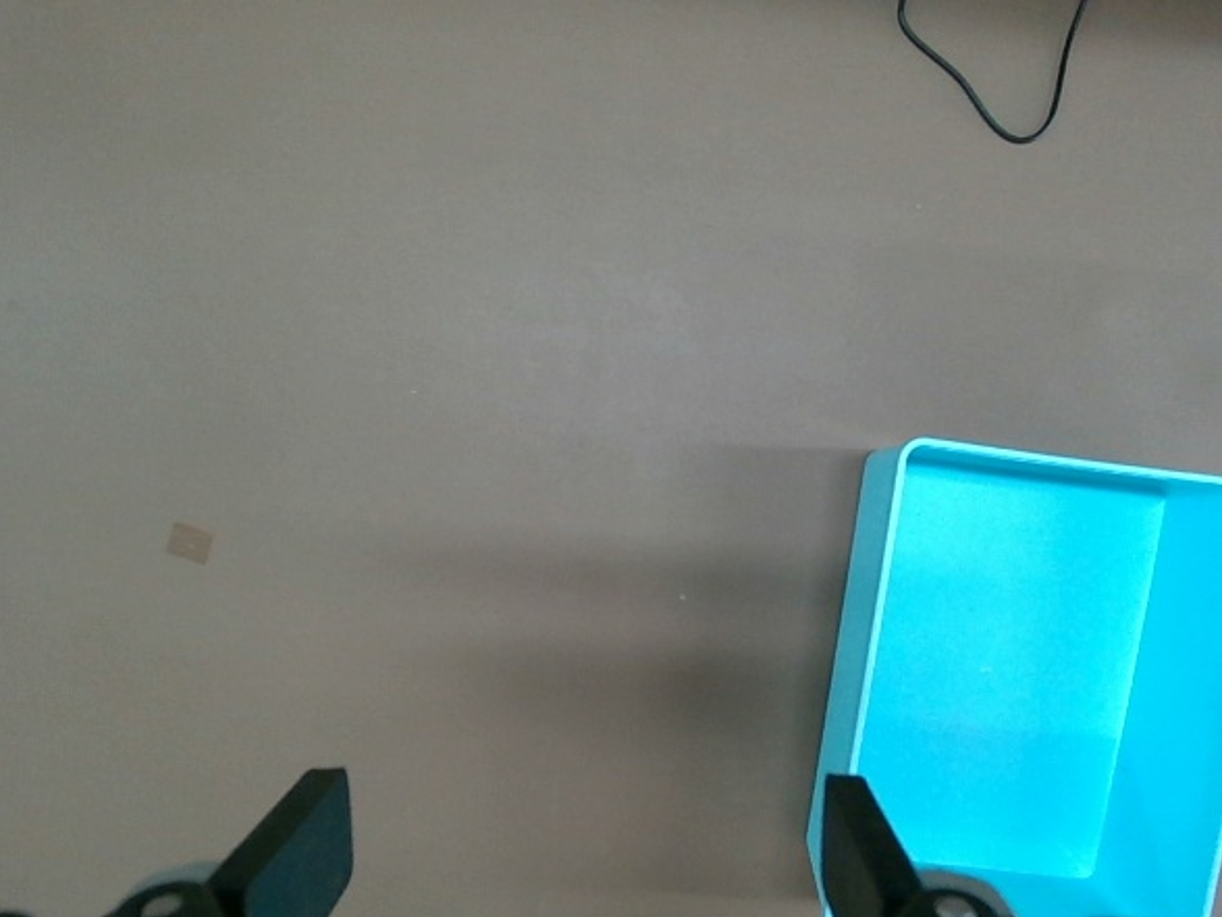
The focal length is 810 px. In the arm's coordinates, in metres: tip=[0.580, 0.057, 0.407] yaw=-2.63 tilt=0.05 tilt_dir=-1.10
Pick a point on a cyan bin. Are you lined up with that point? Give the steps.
Cyan bin: at (875, 626)
Where the gripper would land: (625, 550)
Offset right in the picture ≈ 0.151 m
Offset up in the picture ≈ -0.037 m
Picture right, in the arm's axes = (cos(yaw), sin(yaw)) = (cos(-2.63), sin(-2.63)) = (-0.872, -0.490)
Picture up, in the arm's axes = (-sin(yaw), cos(yaw)) = (0.490, -0.872)
Move = offset right · picture right + offset up · picture up = 0.151 · (-0.872, -0.490) + (-0.037) · (0.490, -0.872) = (-0.150, -0.042) m
Goal = tip + move = (0.580, 0.057) + (-0.150, -0.042) = (0.430, 0.015) m
Length of the move = √((-0.150)² + (-0.042)²) = 0.156 m
Lined up (within 0.02 m)? 0.156 ≥ 0.02, so no
